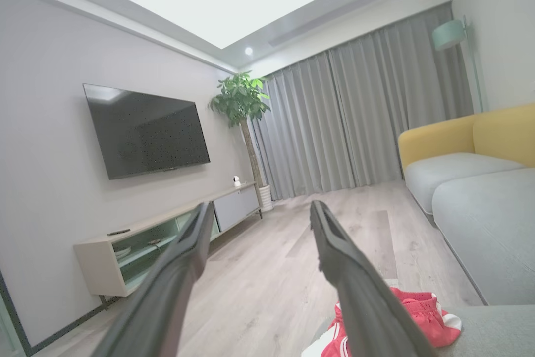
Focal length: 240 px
distant one of the potted plant, the wall-mounted television:
the potted plant
the low cabinet camera distance:
147 centimetres
the wall-mounted television measured width:
73 centimetres
